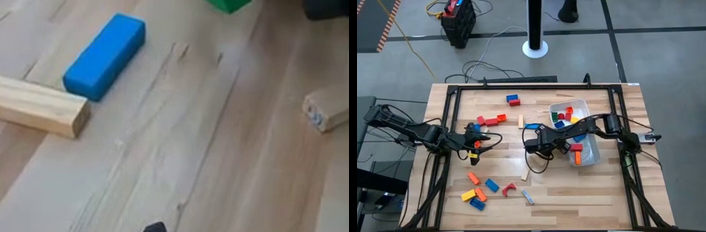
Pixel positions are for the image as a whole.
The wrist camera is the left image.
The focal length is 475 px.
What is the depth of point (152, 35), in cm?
36.3
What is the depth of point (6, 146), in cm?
29.0
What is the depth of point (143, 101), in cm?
32.3
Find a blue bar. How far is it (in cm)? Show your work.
Position in the image: (105, 56)
Opposite edges: (89, 43), (123, 69)
Span in pixels = √((123 − 89)² + (69 − 43)²) = 43 px
Actual span ≈ 2.9 cm
Distance = focal length × actual span / span in pixels = 475 × 2.9 / 43 = 32.0 cm
